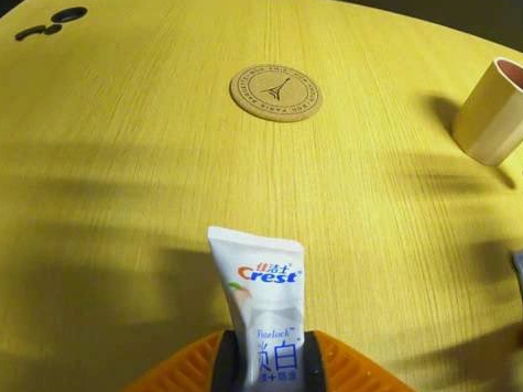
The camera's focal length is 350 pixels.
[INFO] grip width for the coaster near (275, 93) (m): 0.093
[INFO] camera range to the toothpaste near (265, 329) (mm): 119
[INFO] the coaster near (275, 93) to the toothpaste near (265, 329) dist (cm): 27.2
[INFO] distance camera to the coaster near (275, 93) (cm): 33.8
